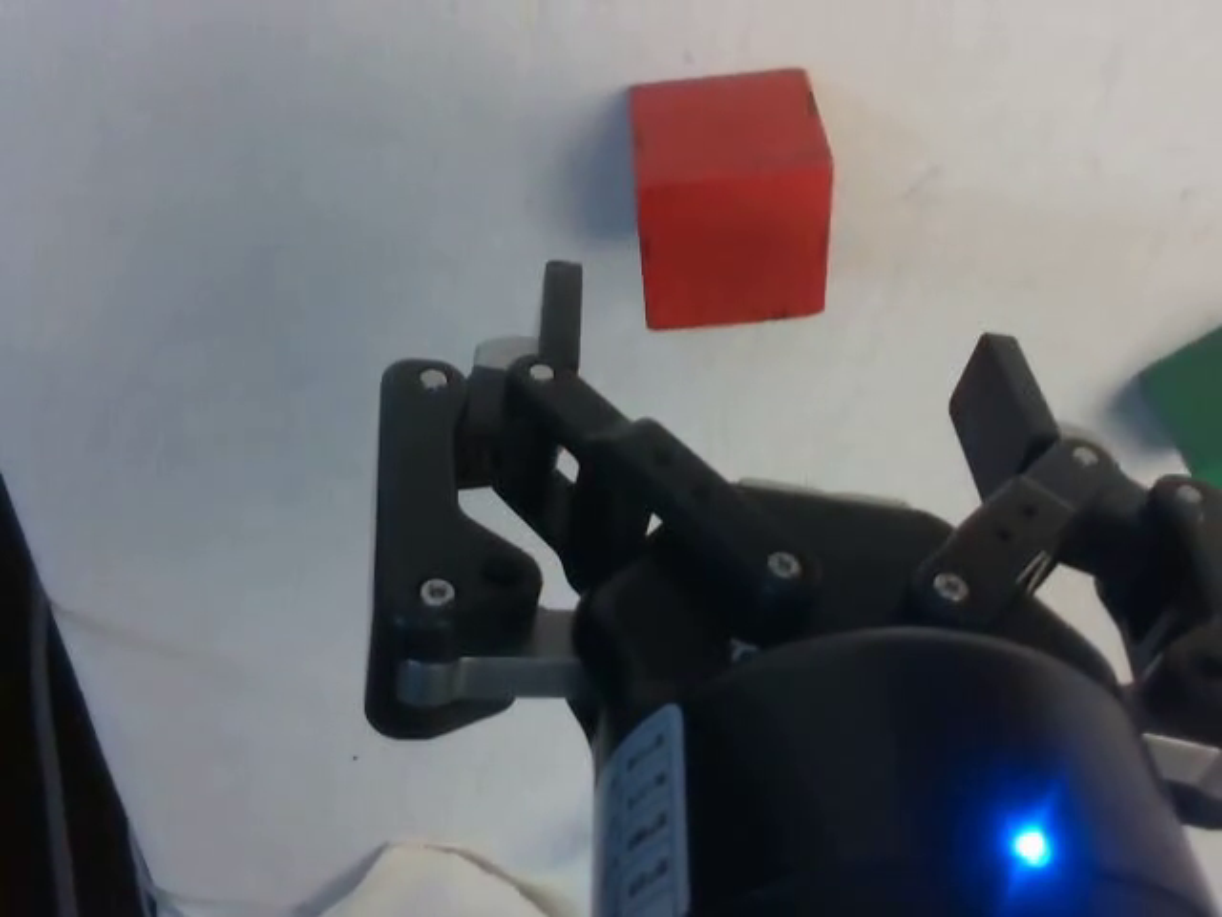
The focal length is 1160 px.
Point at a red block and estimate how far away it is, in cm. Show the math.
Pixel: (732, 157)
Edges: (723, 77), (747, 319)
Size in the image = sqrt((747 - 723)**2 + (319 - 77)**2) = 243 px
Actual size ~ 6.7 cm
Depth = focal length * actual size / size in the image = 1160 * 6.7 / 243 = 32.0 cm
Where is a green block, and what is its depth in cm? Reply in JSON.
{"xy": [1180, 383], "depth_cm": 39.4}
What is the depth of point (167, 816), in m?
0.617
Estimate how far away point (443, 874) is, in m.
0.661
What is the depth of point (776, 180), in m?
0.291
